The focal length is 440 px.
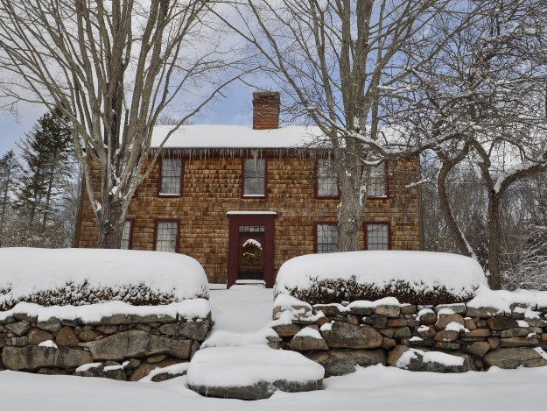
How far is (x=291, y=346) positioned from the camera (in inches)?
210

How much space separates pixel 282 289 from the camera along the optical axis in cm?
588

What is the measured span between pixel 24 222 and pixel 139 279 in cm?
1833

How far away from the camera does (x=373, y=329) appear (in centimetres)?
530

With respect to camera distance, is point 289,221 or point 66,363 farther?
point 289,221

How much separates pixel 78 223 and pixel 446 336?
1335 cm

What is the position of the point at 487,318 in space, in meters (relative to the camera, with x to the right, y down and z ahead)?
(2.59, 1.37, 5.35)

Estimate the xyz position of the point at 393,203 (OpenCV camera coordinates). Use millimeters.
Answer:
(4035, -60, 14795)

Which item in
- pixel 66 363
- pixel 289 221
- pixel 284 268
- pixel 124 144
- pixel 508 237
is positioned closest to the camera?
pixel 66 363

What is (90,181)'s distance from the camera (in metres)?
8.23

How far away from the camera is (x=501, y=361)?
17.2ft

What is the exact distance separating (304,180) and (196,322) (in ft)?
33.8

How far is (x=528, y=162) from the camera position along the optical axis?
289 inches

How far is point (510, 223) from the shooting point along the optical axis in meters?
21.3

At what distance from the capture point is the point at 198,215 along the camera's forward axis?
15111mm

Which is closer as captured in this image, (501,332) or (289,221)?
(501,332)

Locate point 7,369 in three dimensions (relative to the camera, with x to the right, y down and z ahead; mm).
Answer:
(-3075, 1891, 4964)

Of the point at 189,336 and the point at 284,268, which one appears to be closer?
the point at 189,336

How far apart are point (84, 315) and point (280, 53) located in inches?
279

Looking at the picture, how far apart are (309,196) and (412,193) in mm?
3413

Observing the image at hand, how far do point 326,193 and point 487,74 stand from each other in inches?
359

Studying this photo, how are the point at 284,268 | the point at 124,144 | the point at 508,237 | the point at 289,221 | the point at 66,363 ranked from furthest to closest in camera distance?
the point at 508,237 > the point at 289,221 > the point at 124,144 > the point at 284,268 > the point at 66,363

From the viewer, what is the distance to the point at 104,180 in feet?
25.4
